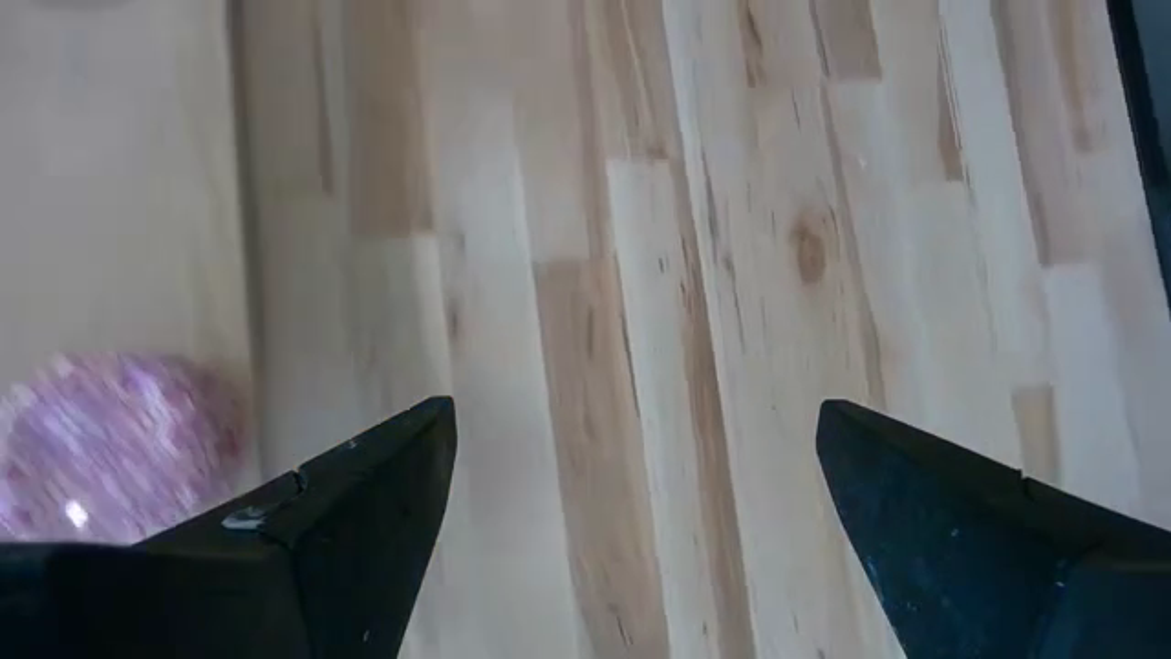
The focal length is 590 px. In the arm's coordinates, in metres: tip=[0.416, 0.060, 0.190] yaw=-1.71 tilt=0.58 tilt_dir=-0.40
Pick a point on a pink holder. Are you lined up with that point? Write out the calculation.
Pink holder: at (114, 445)
Where the gripper would land: (547, 452)
Error right in the picture ≈ -0.137 m
Error up in the picture ≈ 0.000 m
Picture right, in the arm's axes = (cos(yaw), sin(yaw)) = (cos(-1.71), sin(-1.71)) = (-0.139, -0.990)
Picture up, in the arm's axes = (-sin(yaw), cos(yaw)) = (0.990, -0.139)
Move = error right × picture right + error up × picture up = -0.137 × (-0.139, -0.990) + 0.000 × (0.990, -0.139) = (0.019, 0.136) m
Target = tip + move = (0.416, 0.060) + (0.019, 0.136) = (0.435, 0.196) m
Length of the move = √(0.019² + 0.136²) = 0.137 m
Lined up (within 0.02 m)? 0.137 ≥ 0.02, so no
